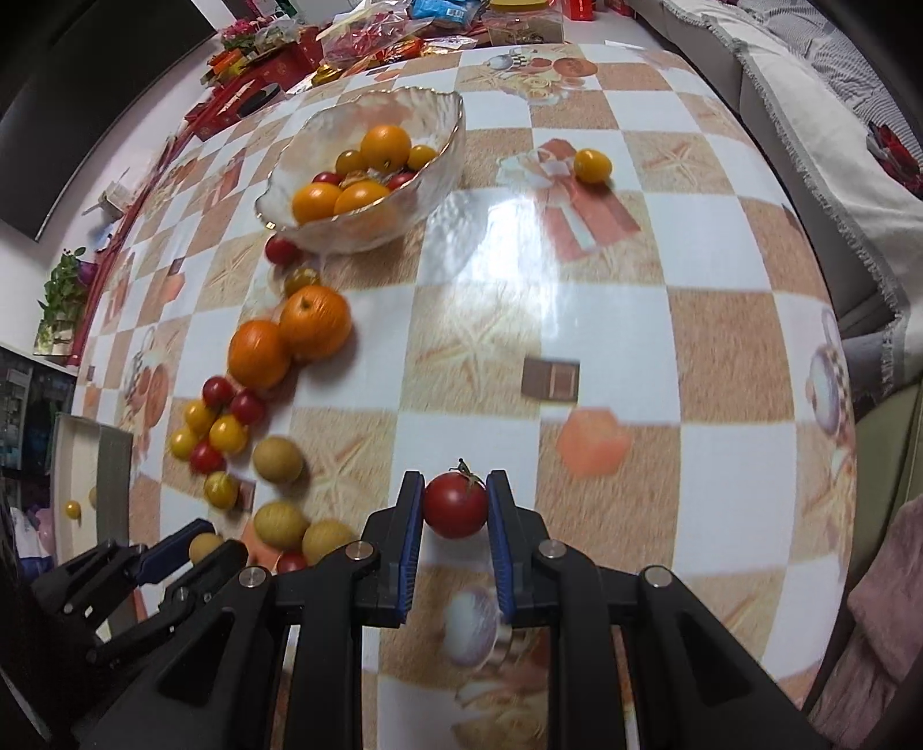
Interpolating halfway from the dull tan round fruit seen at x=280, y=524 toward the yellow cherry tomato seen at x=591, y=165, is the new point to the left or right of where you started? Answer in JSON.
=> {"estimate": "right"}
Using only one horizontal arrow key, which one, left or right, walks a crosshair from the dull tan round fruit seen at x=280, y=524 onto the red cherry tomato seen at x=456, y=495? Answer in JSON.
=> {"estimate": "right"}
If a point cloud filter discards everything beyond a cutoff distance, which of the yellow cherry tomato seen at x=591, y=165 or the red cherry tomato seen at x=456, y=495 could survive while the other is cut? Answer in JSON.
=> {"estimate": "the red cherry tomato"}
